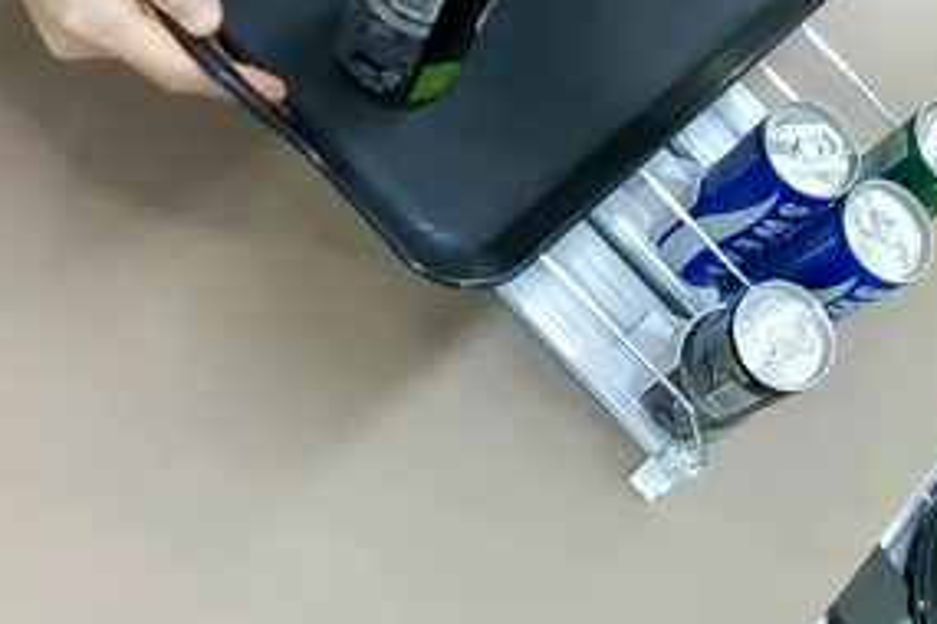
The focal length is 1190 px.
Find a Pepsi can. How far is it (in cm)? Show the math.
Pixel: (793, 165)
Edge pixels: (725, 158), (793, 234)
Size in the image = √((793 - 725)² + (234 - 158)²) = 102 px
Real size ≈ 5.0 cm
Distance = focal length × real size / size in the image = 1190 × 5.0 / 102 = 58.3 cm
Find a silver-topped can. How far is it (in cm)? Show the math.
Pixel: (757, 353)
Edge pixels: (710, 309), (758, 406)
Size in the image = √((758 - 710)² + (406 - 309)²) = 108 px
Real size ≈ 5.1 cm
Distance = focal length × real size / size in the image = 1190 × 5.1 / 108 = 56.2 cm
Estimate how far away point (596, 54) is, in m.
0.535
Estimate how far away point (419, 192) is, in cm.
49.7
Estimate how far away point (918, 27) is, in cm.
76.9
